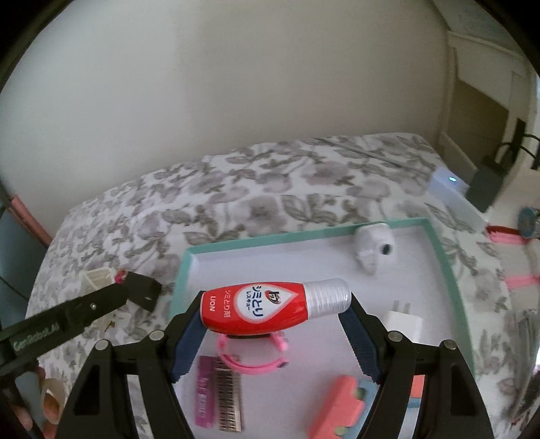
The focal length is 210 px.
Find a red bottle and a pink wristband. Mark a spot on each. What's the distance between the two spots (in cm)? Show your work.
Red bottle: pixel (255, 308), depth ≈ 9.1 cm
Pink wristband: pixel (280, 342), depth ≈ 16.9 cm
Difference in the image plane ≈ 6.2 cm
Depth difference = 16.9 - 9.1 = 7.8 cm
Total distance = sqrt(difference in the image plane^2 + depth difference^2) = sqrt(6.2^2 + 7.8^2) = 10.0 cm
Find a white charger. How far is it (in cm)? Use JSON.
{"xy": [404, 322], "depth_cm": 13.9}
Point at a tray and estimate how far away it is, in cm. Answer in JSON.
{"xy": [421, 278], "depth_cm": 18.0}
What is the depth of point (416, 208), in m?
0.233
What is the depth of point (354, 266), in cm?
20.8
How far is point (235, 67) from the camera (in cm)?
30.2
